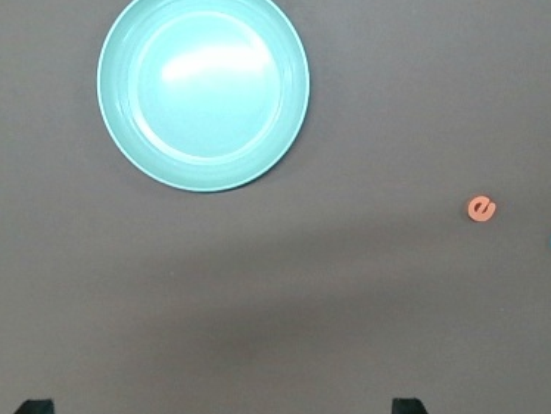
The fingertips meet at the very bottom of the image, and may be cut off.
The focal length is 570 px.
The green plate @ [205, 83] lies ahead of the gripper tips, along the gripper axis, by 39.1 cm.
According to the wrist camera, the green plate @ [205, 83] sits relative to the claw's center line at 13.5 cm up.
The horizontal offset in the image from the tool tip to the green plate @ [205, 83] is 4.3 cm left.
